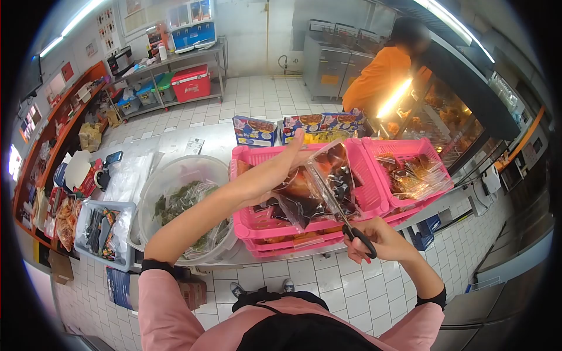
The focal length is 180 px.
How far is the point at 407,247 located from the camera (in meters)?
0.203

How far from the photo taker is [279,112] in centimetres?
224.6

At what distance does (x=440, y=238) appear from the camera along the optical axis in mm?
1380

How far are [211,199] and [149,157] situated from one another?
792 millimetres

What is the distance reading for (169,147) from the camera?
79.8 cm

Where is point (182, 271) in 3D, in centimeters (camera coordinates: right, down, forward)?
(-84.0, 81.9, 113.2)

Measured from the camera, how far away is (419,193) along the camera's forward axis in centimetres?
33.0

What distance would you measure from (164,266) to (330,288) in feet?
4.315

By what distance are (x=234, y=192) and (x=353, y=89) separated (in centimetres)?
114.2

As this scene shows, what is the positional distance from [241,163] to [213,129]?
64.9 centimetres

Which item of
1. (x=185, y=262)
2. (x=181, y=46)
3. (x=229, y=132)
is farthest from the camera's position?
(x=181, y=46)

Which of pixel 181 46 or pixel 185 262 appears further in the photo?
pixel 181 46

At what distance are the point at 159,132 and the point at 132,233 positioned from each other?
2034mm

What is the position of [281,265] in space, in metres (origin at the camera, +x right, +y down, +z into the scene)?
(-0.034, 0.730, 1.263)

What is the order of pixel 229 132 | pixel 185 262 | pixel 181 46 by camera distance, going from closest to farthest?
pixel 185 262 → pixel 229 132 → pixel 181 46

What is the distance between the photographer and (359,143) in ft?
1.299

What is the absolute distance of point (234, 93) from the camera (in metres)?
2.503

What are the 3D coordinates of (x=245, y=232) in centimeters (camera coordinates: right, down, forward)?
(-6.3, 9.7, 27.2)

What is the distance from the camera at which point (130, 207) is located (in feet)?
1.696

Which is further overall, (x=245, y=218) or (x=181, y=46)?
(x=181, y=46)

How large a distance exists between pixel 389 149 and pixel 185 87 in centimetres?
237.4

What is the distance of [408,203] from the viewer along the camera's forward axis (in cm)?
31.4
